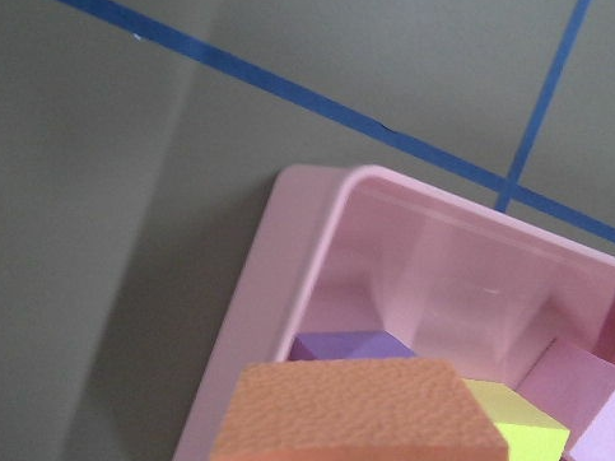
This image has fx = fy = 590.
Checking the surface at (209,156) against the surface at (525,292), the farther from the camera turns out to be the surface at (525,292).
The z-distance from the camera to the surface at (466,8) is 346 millimeters.
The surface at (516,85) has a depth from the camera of 370 millimeters.
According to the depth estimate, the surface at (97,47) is 282 millimeters from the camera.
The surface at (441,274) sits 378 millimeters from the camera.
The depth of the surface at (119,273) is 307 millimeters.
